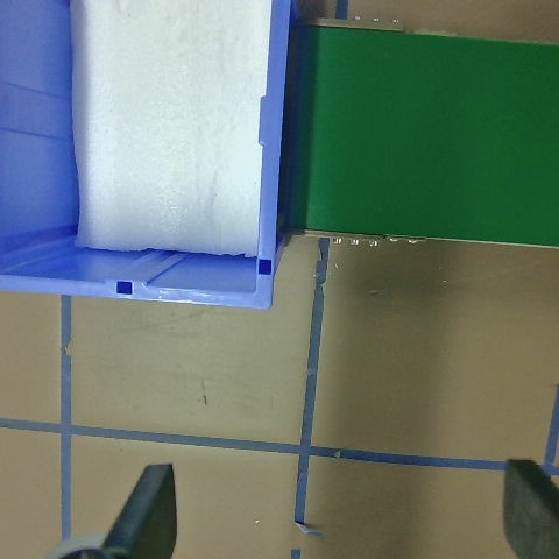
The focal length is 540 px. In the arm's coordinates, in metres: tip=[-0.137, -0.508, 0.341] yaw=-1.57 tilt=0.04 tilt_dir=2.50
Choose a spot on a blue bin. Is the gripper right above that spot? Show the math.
Blue bin: pixel (27, 174)
Spot straight below the gripper: (318, 287)
Gap right in the picture ≈ -0.214 m
Gap up in the picture ≈ 0.105 m
Picture right, in the arm's axes = (cos(yaw), sin(yaw)) = (cos(-1.57), sin(-1.57)) = (0.001, -1.000)
Picture up, in the arm's axes = (-sin(yaw), cos(yaw)) = (1.000, 0.001)
Move = gap right · picture right + gap up · picture up = -0.214 · (0.001, -1.000) + 0.105 · (1.000, 0.001) = (0.105, 0.214) m
Target = tip + move = (-0.137, -0.508) + (0.105, 0.214) = (-0.032, -0.294) m
Length of the move = √(0.105² + 0.214²) = 0.238 m
Lined up (within 0.02 m)? 0.238 ≥ 0.02, so no
